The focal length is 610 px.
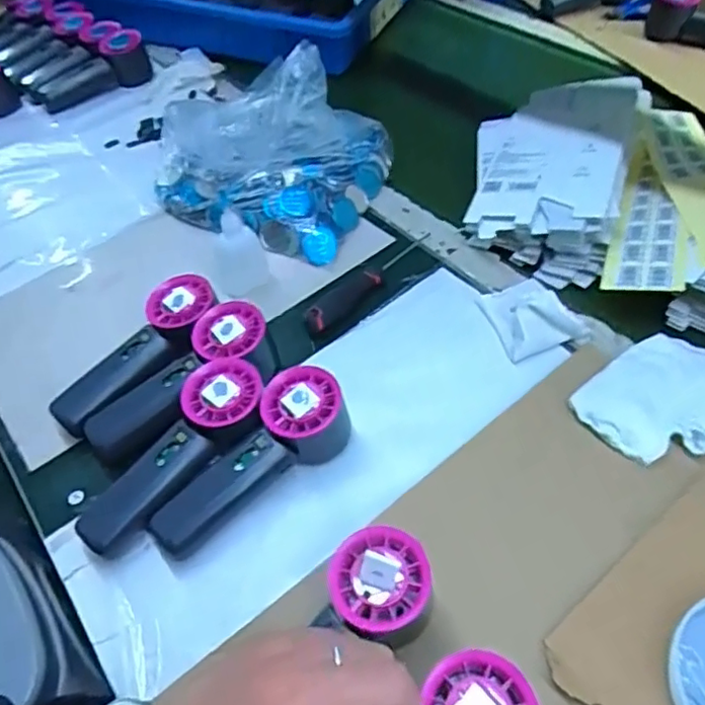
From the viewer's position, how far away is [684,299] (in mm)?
515

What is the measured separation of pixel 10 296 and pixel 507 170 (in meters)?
0.508

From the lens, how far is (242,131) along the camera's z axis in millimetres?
620

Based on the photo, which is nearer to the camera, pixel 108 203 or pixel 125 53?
pixel 108 203

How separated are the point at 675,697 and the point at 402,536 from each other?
0.168 meters

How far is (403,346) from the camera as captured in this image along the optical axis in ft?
1.687

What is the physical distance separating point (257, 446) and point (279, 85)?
0.439 meters

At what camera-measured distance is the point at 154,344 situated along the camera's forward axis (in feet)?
1.603

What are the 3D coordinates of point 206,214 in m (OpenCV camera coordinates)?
(-0.149, -0.141, 0.627)

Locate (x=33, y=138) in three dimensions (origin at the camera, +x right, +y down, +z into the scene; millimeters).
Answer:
(-423, -285, 817)

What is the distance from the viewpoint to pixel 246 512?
1.412 ft

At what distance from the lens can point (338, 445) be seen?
0.460m

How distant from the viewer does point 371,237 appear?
0.613 meters

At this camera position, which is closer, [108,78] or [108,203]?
[108,203]

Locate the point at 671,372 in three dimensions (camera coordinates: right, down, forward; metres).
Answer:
(0.238, 0.015, 0.459)

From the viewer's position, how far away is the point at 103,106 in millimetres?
852

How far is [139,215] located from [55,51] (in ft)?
1.364

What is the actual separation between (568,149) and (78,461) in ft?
1.716

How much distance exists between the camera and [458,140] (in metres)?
0.853

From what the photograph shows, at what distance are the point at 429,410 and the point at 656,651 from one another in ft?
0.687

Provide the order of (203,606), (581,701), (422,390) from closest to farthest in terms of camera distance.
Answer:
(581,701) < (203,606) < (422,390)

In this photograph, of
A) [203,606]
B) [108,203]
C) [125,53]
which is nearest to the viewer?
[203,606]

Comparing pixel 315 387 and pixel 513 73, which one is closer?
pixel 315 387
